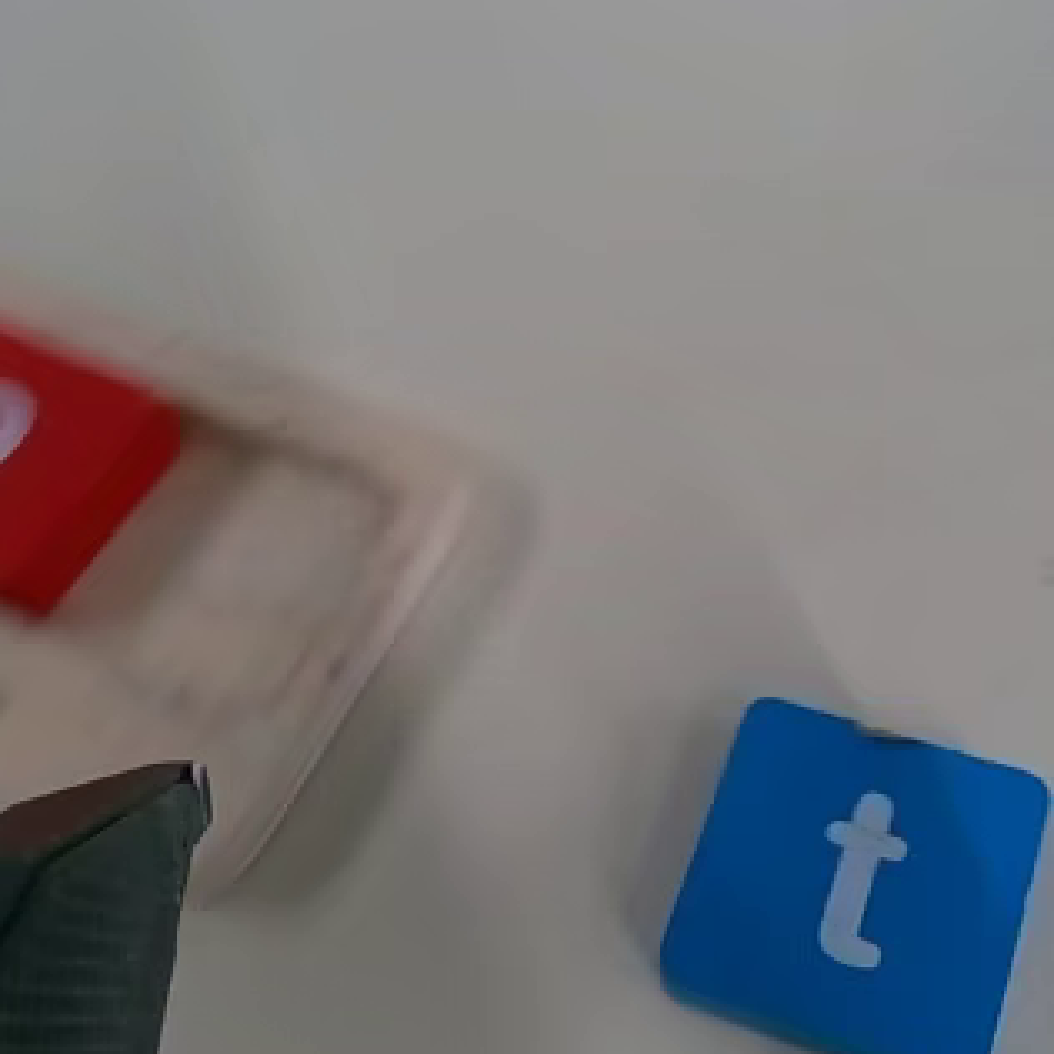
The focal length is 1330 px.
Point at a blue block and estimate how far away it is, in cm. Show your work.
Location: (855, 888)
Opposite edges: (702, 838), (1015, 943)
Size in the image = √((1015 − 702)² + (943 − 838)²) = 330 px
Physical size ≈ 3.2 cm
Depth = focal length × physical size ÷ size in the image = 1330 × 3.2 ÷ 330 = 12.9 cm
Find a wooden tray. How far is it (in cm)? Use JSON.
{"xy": [218, 645], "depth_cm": 15.5}
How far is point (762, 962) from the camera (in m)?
0.13
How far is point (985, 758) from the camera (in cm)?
13.5
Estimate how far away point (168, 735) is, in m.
0.15
